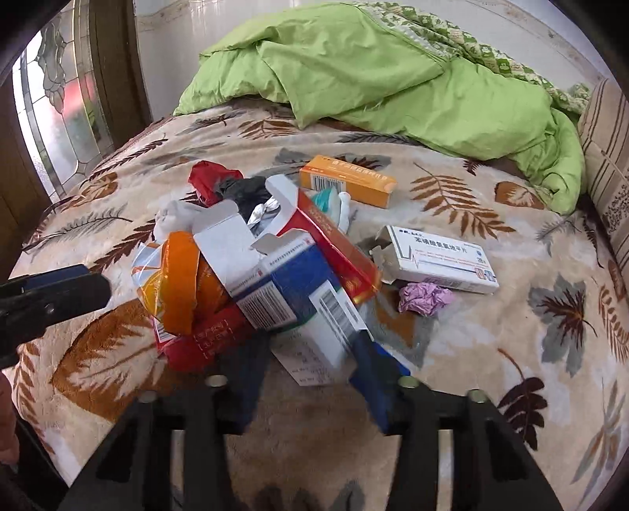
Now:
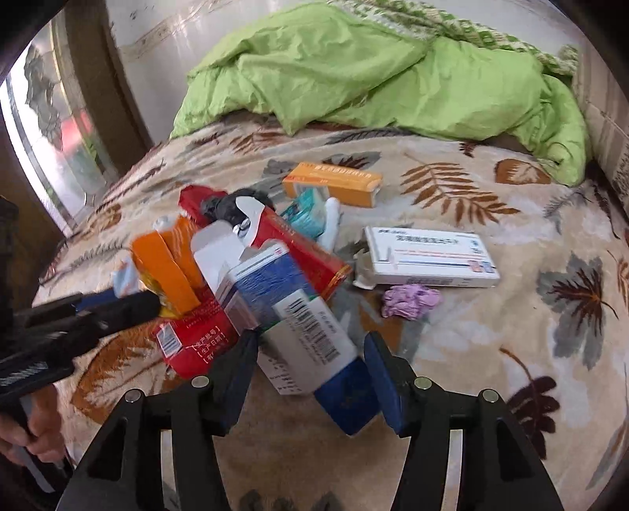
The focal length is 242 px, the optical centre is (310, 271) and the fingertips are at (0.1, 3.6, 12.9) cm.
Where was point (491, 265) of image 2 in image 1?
[493, 275]
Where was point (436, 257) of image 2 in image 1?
[449, 261]
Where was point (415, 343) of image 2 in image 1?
[427, 338]
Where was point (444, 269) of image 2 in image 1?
[456, 272]
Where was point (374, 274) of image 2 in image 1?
[397, 270]
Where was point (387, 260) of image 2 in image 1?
[408, 257]
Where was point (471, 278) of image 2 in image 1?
[477, 283]
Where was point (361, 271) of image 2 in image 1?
[384, 265]
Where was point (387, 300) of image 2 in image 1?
[405, 296]
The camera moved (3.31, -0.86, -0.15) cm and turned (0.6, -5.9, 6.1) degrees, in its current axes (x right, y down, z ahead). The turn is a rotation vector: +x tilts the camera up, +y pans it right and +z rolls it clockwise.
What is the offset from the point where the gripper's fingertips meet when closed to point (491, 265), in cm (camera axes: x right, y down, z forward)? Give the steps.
In image 1: (493, 275)
Lens distortion: too large to triangulate
Depth by eye ~ 15.4 cm
Right of the camera ~ 14.6 cm
Down from the camera ~ -0.4 cm
Offset = (right, down, depth) - fingertips = (14.6, -0.4, 15.4) - (0.1, 3.6, 12.9) = (14.5, -4.0, 2.5) cm
Between the fingers? no
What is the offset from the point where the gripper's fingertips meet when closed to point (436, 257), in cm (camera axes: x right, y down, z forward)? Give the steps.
In image 1: (449, 261)
Lens distortion: too large to triangulate
Depth by eye ~ 15.7 cm
Right of the camera ~ 9.1 cm
Down from the camera ~ -1.0 cm
Offset = (right, down, depth) - fingertips = (9.1, -1.0, 15.7) - (0.1, 3.6, 12.9) = (9.0, -4.6, 2.8) cm
Between the fingers? no
